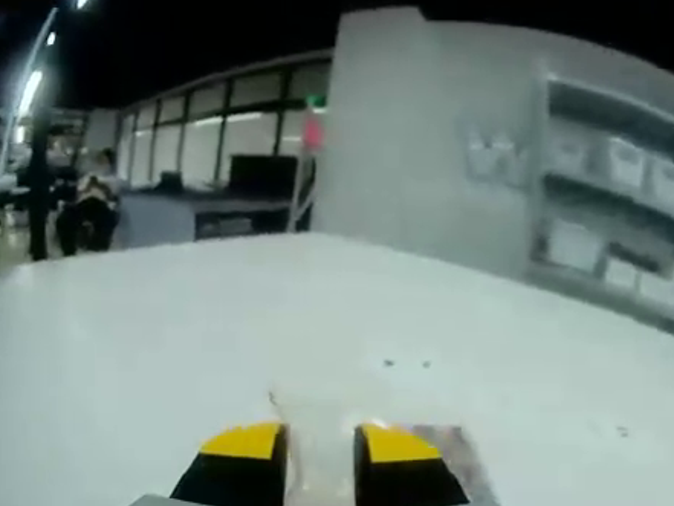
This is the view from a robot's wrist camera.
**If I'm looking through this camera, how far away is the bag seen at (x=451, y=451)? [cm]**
Approx. 13.5 centimetres

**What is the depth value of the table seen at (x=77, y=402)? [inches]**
Approx. 5.5 inches

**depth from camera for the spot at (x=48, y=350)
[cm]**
Approx. 17.5 centimetres

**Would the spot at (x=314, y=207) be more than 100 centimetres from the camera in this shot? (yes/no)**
Yes

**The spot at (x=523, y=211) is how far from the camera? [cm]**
Approx. 103.8 centimetres

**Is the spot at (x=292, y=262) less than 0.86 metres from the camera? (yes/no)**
Yes

